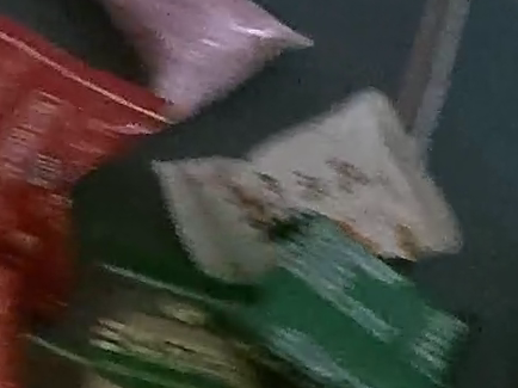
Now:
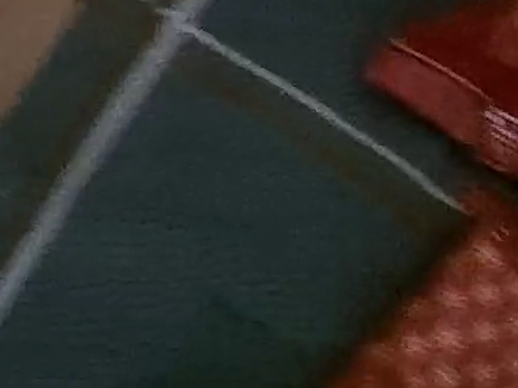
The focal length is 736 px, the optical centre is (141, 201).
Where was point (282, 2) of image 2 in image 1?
out of view
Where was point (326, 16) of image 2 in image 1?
out of view
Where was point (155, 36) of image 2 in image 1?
out of view
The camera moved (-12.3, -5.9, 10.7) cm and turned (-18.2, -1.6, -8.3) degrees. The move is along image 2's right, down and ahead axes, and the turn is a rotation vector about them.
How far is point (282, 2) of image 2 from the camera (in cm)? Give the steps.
Same point in image 1: out of view, so can't triangulate
Depth ≈ 14.8 cm
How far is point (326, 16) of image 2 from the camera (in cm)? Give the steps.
Same point in image 1: out of view, so can't triangulate
Depth ≈ 14.7 cm
